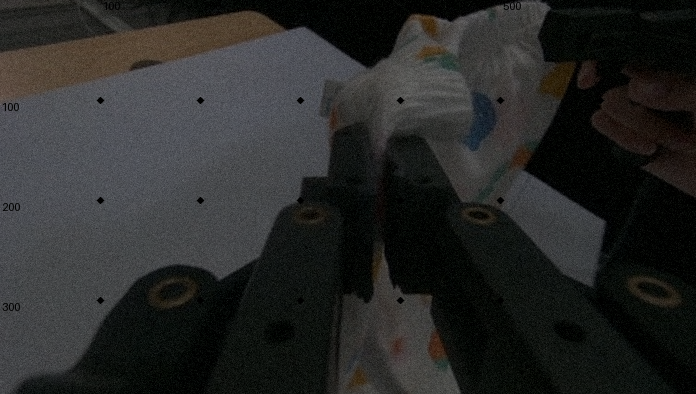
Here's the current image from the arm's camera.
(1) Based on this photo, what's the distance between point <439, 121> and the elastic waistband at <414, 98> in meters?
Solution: 0.01 m
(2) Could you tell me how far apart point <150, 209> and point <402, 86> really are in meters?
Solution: 0.25 m
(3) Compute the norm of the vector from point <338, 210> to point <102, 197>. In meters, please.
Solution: 0.28 m
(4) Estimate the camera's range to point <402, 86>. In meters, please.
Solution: 0.12 m
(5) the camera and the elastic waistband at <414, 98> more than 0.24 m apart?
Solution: no
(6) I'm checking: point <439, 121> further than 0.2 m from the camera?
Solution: no
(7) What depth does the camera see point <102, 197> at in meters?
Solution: 0.29 m
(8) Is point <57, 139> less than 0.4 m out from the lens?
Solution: yes
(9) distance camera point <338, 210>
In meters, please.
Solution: 0.08 m
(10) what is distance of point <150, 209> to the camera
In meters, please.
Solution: 0.30 m
